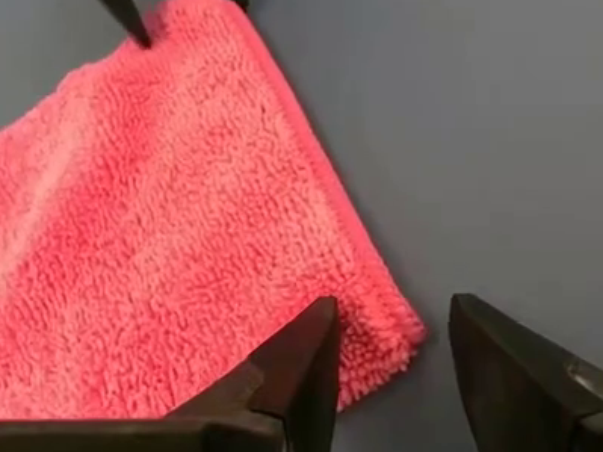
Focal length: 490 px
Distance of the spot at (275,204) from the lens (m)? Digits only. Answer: 0.133
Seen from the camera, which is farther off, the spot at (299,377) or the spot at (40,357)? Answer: spot at (40,357)
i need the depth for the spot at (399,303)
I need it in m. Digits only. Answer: 0.110
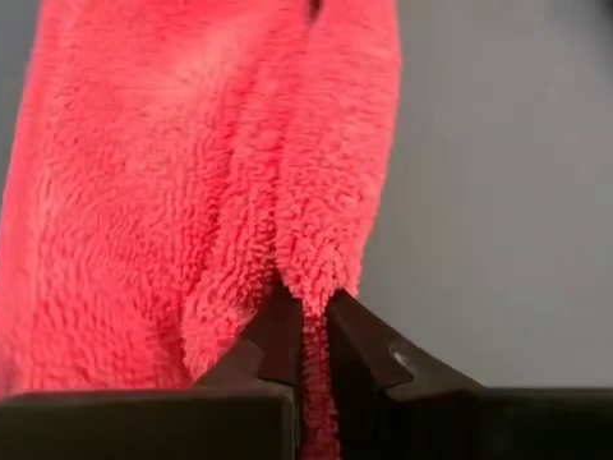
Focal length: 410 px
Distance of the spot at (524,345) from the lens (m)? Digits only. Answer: 0.151
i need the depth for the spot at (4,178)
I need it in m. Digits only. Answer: 0.094
